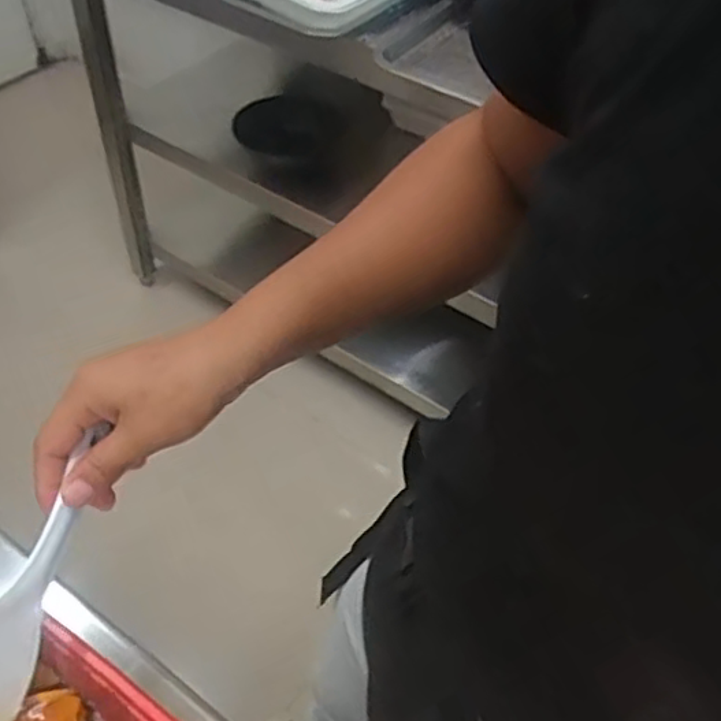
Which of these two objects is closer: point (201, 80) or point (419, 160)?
point (419, 160)

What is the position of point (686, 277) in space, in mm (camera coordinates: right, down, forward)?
(129, -33, 304)

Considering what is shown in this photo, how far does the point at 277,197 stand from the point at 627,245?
1.036 metres

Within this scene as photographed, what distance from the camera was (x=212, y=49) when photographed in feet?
4.831

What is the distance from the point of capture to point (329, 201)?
1332 millimetres

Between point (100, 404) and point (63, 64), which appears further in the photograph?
point (63, 64)

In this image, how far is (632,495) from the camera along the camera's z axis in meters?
0.315

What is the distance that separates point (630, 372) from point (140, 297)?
4.991 feet

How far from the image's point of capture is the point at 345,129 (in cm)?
131.4

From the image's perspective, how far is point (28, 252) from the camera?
5.804 ft

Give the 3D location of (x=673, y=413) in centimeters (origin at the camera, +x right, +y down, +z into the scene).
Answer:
(12.7, 2.2, 31.3)

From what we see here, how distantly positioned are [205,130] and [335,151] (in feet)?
1.338

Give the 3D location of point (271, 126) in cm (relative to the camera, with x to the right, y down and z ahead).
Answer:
(-14.9, -39.2, 126.7)

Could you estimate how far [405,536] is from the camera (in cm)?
37.8

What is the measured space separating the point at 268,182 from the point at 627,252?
101.6 centimetres

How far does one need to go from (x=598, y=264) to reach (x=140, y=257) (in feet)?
4.634

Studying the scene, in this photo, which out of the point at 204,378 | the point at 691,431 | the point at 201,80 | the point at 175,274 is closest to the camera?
the point at 691,431

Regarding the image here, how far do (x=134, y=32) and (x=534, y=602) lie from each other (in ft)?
4.150

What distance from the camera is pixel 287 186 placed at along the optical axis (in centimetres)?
128.1

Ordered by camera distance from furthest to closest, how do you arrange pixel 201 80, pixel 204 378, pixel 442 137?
pixel 201 80 > pixel 442 137 > pixel 204 378

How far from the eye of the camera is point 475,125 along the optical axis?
40.1 centimetres

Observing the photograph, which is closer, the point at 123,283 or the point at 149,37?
the point at 149,37

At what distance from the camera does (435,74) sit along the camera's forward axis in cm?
90.5
